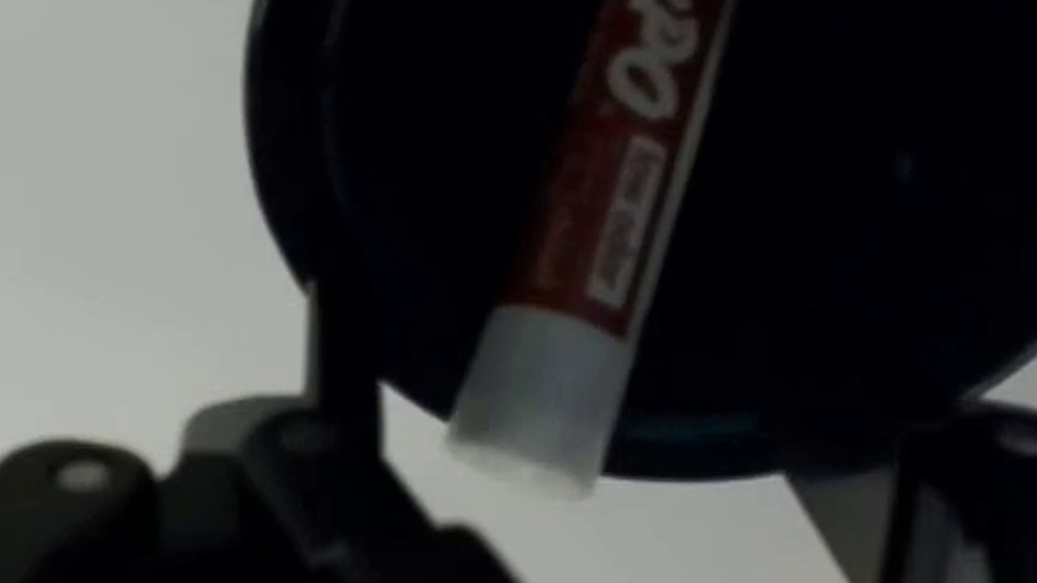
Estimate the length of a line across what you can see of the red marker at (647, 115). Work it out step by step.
Physical size ≈ 1.6 cm
Endpoints: (573, 93), (702, 131)
Size in pixels = √((702 − 573)² + (131 − 93)²) = 134 px
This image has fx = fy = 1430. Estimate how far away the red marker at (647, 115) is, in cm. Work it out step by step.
Distance from the camera = focal length × physical size ÷ size in pixels = 1430 × 1.6 ÷ 134 = 17.1 cm
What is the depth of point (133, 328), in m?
0.293
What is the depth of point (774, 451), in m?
0.175
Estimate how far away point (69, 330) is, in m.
0.295
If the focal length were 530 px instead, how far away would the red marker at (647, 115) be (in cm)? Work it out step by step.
Distance from the camera = focal length × physical size ÷ size in pixels = 530 × 1.6 ÷ 134 = 6.3 cm
